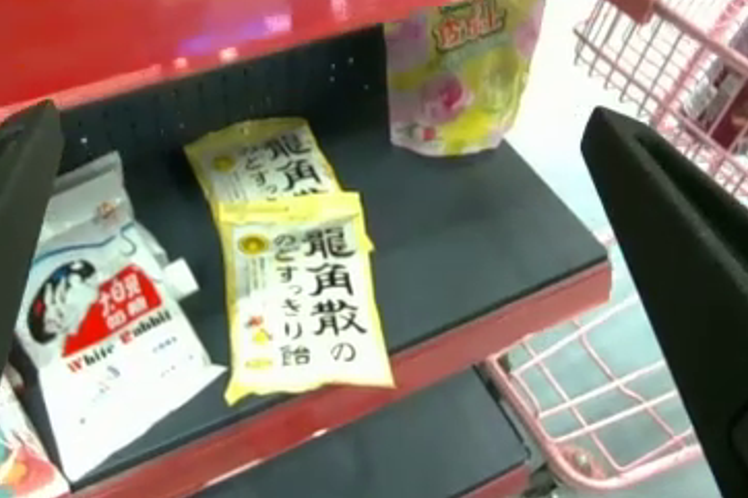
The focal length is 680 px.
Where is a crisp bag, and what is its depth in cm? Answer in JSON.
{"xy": [302, 308], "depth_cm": 57.0}
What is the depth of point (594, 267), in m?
0.630
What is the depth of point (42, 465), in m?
0.498
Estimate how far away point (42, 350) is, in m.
0.530
